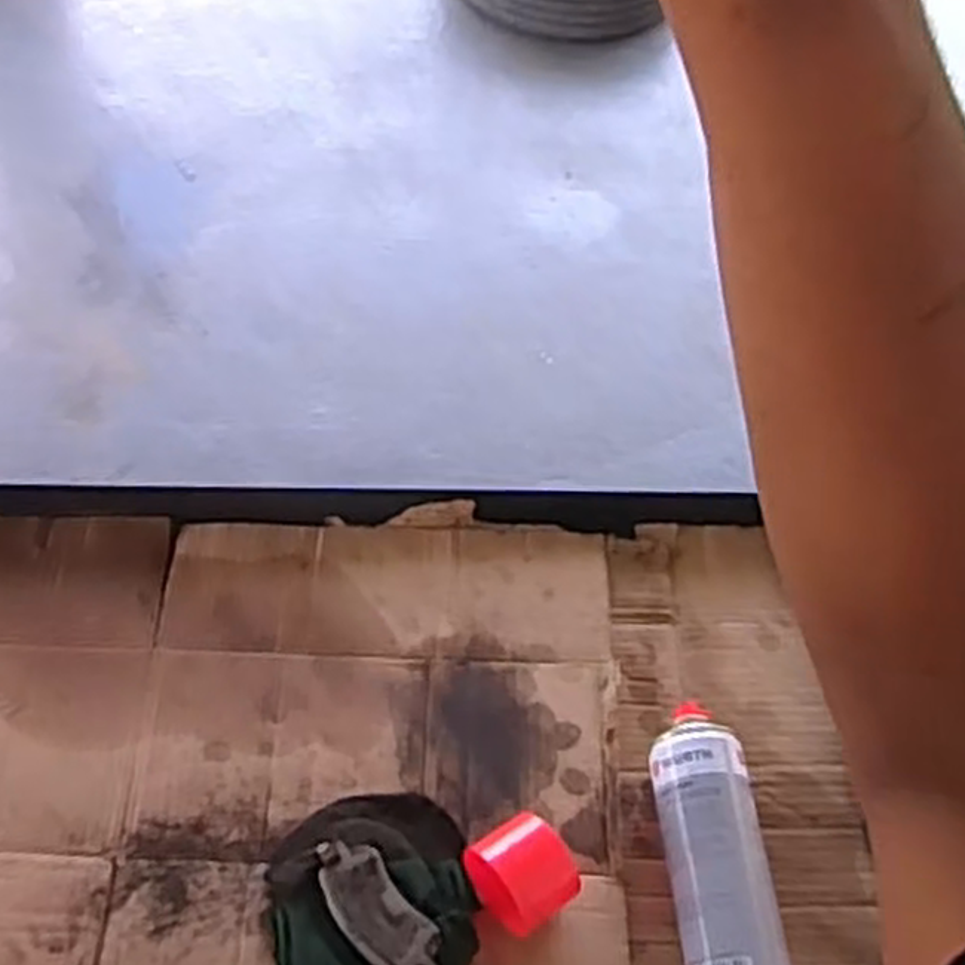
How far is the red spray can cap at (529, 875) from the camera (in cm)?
77.3
